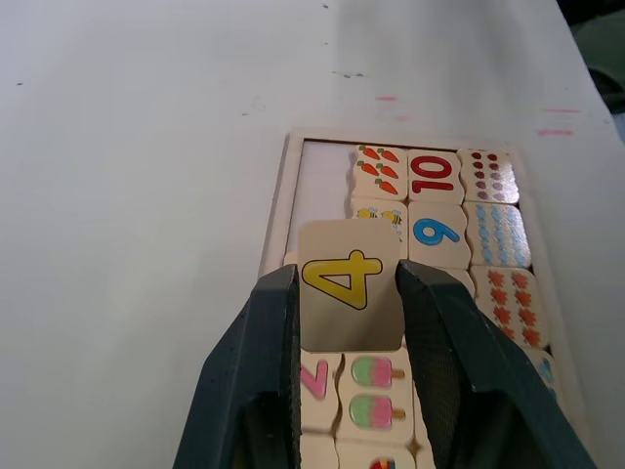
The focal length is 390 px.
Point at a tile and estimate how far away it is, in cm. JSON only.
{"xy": [495, 232], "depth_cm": 18.2}
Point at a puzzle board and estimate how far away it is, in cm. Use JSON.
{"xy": [337, 175], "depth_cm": 20.3}
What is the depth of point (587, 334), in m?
0.160
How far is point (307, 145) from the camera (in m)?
0.216
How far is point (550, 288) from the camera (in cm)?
16.9
